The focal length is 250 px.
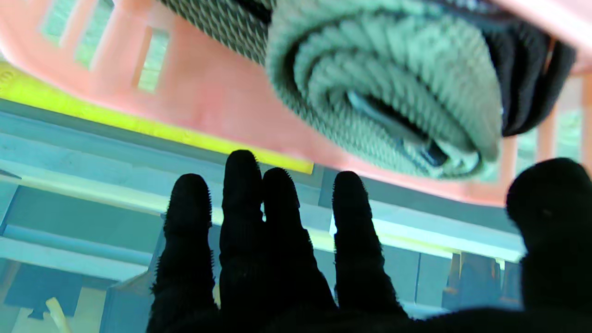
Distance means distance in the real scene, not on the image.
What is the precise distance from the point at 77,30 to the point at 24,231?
40.2 cm

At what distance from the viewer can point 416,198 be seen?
1.532 feet

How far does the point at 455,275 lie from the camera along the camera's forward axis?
0.443m

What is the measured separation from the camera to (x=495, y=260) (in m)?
0.463

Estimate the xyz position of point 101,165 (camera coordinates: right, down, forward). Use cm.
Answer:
(-29.2, -0.1, 37.7)

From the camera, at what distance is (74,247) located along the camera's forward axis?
0.354m

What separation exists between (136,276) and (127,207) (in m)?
0.100

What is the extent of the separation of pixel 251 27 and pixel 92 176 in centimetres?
39.7

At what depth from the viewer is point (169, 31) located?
136 millimetres

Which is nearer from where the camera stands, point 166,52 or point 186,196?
point 186,196

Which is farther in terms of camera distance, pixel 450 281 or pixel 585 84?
pixel 450 281

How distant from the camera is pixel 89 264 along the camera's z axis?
1.163 feet

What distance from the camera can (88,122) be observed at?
38.2cm

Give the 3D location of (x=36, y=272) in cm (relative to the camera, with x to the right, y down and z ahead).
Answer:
(-35.8, 14.6, 34.1)

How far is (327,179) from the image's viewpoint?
444mm

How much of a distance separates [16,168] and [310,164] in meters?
0.434
